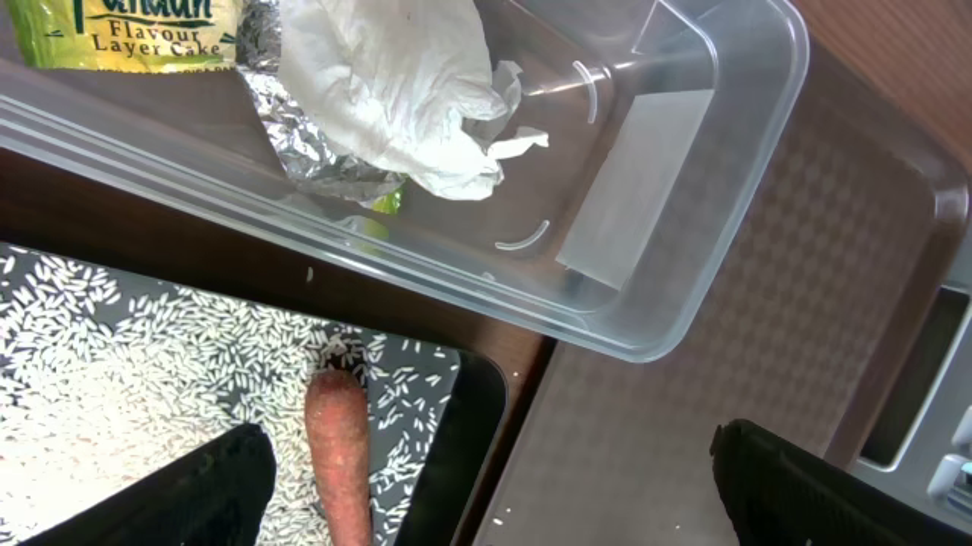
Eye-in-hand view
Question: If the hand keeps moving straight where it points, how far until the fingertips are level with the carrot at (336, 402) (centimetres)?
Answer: roughly 9.4 cm

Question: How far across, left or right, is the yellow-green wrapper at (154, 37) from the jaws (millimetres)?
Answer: 118 mm to the left

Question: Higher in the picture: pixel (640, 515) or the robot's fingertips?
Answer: the robot's fingertips

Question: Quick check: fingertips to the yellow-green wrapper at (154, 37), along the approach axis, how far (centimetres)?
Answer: roughly 12.1 cm

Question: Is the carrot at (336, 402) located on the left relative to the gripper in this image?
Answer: yep

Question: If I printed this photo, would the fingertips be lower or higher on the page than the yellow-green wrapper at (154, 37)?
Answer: lower

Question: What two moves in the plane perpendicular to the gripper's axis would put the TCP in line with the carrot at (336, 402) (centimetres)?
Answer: 6.5 cm to the left, 7.0 cm down

